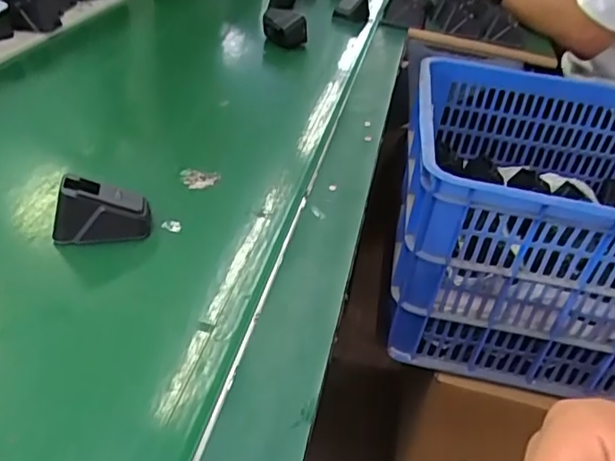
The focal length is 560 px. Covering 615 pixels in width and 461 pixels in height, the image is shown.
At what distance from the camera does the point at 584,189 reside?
0.922m

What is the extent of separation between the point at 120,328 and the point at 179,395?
0.213 ft

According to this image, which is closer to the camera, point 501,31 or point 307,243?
point 307,243

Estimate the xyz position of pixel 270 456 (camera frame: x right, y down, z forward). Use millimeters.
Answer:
(-19, 117, 289)

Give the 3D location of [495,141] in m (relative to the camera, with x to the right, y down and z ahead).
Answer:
(0.312, -0.148, 0.926)

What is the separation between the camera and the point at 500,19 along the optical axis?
878 mm

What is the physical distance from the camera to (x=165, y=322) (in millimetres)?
373

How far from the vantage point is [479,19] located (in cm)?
89.4

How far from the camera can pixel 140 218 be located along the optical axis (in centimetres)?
41.9

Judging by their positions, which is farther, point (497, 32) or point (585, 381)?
point (497, 32)

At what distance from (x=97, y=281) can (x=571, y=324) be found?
1.863 ft

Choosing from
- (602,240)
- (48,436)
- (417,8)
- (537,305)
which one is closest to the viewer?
(48,436)

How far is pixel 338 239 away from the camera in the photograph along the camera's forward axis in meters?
0.450

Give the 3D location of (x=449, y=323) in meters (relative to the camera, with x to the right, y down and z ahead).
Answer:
(0.183, 0.120, 0.719)

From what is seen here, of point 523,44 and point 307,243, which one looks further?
point 523,44

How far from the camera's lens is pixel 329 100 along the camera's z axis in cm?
66.9

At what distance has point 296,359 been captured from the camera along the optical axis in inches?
13.57

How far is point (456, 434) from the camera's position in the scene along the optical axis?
806 mm

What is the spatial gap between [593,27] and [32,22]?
0.826m

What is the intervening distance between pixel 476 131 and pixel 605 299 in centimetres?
36.7

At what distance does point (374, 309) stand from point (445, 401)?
578mm

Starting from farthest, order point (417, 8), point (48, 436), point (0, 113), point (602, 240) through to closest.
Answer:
point (417, 8) > point (0, 113) > point (602, 240) > point (48, 436)

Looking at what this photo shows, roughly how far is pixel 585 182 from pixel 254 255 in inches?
28.15
